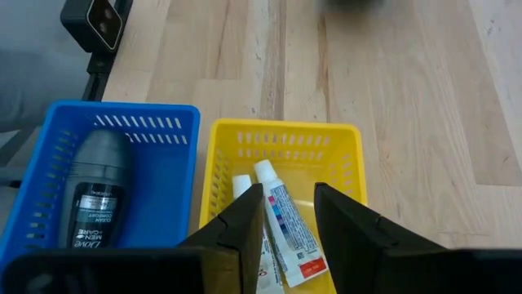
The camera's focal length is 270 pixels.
[request] If someone blew on the blue basket at (176, 122) from the side facing away from the middle of the photo, which way would it drift in the image, right or left?
[reply] right
[request] Compared with the left side of the image, does the right side show more or less of the dark grey deodorant at (97, 192)?
[reply] less
